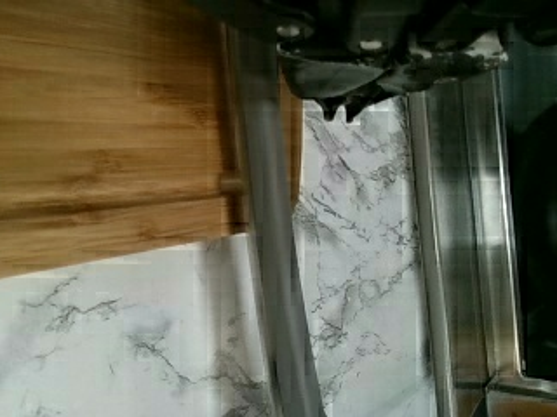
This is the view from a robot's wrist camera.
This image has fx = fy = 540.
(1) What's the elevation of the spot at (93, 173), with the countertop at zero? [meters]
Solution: approx. 0.019 meters
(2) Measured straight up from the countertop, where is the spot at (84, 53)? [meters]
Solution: approx. 0.020 meters
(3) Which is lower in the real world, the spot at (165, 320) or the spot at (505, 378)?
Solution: the spot at (165, 320)
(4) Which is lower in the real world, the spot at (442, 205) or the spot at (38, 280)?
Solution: the spot at (38, 280)
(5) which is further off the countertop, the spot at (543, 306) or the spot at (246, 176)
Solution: the spot at (543, 306)
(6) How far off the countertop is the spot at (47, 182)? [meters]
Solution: approx. 0.019 meters
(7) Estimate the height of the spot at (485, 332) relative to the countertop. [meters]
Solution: approx. 0.035 meters
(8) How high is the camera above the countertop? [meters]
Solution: approx. 0.161 meters
